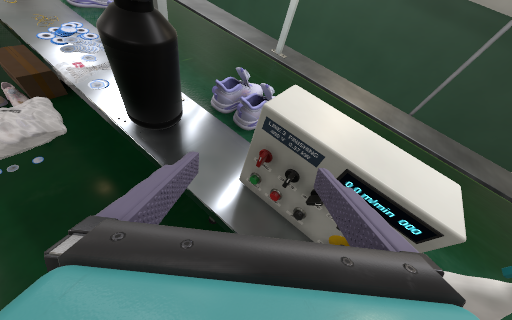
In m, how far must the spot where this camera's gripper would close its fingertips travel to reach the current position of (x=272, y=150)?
0.164

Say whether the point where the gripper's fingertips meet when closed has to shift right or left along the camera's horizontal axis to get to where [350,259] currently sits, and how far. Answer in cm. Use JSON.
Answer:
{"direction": "right", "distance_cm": 3.3}

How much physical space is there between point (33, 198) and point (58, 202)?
121 millimetres

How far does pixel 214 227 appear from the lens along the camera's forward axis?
1.150 meters

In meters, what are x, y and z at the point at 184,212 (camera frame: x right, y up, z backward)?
(-0.438, -0.322, -1.161)

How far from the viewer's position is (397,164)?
306mm

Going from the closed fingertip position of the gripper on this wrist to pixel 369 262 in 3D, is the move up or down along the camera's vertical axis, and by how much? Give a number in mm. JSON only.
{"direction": "down", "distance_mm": 27}

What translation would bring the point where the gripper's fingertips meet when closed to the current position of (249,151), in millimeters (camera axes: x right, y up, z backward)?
(-16, 30, -203)

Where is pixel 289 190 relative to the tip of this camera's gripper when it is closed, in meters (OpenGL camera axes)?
(0.069, -0.053, -0.194)

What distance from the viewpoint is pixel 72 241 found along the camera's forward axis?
0.074m

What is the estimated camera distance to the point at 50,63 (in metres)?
0.606

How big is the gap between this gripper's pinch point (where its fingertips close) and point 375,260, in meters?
0.145

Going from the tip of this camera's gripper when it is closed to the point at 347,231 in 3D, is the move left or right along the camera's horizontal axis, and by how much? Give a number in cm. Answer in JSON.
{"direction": "right", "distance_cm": 6.2}

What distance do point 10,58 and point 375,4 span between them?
2909 millimetres

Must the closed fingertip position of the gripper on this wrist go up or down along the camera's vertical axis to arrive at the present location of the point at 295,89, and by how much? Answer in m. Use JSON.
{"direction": "up", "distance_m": 0.151}

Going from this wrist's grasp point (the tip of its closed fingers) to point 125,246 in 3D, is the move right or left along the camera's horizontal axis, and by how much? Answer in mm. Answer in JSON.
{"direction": "left", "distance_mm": 45}

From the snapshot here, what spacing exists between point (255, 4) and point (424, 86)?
6.892 feet

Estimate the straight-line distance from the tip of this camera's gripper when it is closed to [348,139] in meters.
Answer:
0.192

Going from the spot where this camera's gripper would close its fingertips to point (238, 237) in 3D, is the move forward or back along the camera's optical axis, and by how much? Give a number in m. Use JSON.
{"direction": "back", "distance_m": 0.134}

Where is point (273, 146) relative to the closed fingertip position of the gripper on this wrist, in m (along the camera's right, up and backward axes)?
(0.031, 0.037, -0.151)
